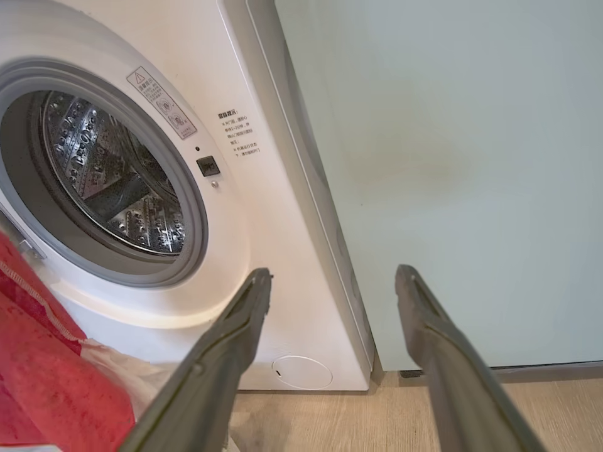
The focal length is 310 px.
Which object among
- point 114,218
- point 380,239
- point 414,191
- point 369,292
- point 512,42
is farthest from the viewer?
point 114,218

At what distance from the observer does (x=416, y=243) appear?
0.36 meters

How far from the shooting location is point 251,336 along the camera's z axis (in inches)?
3.22

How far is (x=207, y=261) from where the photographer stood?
474 mm

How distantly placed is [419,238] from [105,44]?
1.277ft

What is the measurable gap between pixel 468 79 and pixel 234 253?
0.35 metres

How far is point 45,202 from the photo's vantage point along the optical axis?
20.67 inches

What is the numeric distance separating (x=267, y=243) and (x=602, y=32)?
0.38 metres

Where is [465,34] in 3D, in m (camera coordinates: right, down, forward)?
(0.134, -0.158, 0.237)

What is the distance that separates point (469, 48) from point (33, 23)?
425 millimetres

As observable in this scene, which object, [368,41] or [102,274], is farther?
[102,274]

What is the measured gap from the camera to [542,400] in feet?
1.52

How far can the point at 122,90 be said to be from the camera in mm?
345

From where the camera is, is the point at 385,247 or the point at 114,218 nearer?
the point at 385,247

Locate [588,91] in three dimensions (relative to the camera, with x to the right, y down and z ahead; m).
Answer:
(0.248, -0.117, 0.237)

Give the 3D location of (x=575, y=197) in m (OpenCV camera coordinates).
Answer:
(0.282, -0.030, 0.288)

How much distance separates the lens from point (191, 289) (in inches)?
20.48

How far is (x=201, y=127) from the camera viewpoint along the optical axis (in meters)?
0.35

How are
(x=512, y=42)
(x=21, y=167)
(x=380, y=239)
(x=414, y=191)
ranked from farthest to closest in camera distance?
(x=21, y=167)
(x=380, y=239)
(x=414, y=191)
(x=512, y=42)

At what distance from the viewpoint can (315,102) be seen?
0.962ft

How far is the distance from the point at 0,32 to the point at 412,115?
1.455 ft

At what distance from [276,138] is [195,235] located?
20.4 centimetres

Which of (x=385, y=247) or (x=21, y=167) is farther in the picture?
(x=21, y=167)
